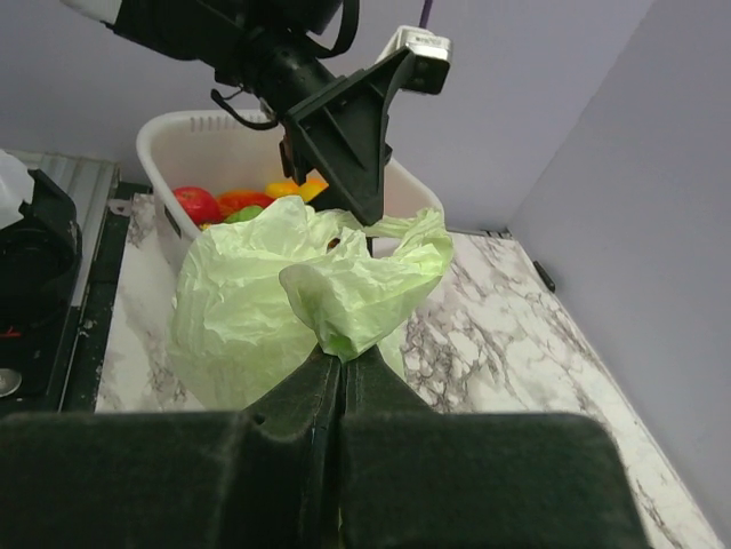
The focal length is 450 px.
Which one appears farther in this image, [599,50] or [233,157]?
[599,50]

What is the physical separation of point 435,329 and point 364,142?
40.8 centimetres

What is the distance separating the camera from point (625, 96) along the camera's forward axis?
0.727 metres

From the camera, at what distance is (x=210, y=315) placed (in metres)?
0.166

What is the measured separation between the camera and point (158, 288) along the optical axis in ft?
1.774

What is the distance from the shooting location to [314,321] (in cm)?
11.9

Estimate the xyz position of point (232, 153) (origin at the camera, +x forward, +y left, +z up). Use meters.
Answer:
(0.629, 0.191, 0.173)

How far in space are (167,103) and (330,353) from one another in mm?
638

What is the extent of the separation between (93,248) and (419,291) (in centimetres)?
56.7

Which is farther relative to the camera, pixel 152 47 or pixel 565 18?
pixel 565 18

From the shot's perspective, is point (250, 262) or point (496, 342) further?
point (496, 342)

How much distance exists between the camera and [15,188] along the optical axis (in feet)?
1.171

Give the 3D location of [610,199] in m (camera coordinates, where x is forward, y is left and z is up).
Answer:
(0.746, -0.405, 0.129)

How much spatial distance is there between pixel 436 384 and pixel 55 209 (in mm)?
458

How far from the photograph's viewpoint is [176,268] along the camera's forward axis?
55.2 centimetres

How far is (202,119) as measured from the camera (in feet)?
1.864

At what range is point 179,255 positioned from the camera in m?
0.512

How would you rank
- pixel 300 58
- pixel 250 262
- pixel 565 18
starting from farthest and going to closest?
pixel 565 18, pixel 300 58, pixel 250 262

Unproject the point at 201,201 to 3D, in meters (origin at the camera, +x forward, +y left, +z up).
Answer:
(0.572, 0.213, 0.096)

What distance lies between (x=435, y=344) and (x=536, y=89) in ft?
1.524

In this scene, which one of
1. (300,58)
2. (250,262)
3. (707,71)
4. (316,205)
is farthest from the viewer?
(707,71)

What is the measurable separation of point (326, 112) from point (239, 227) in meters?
0.137

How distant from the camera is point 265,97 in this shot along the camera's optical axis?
0.349 metres
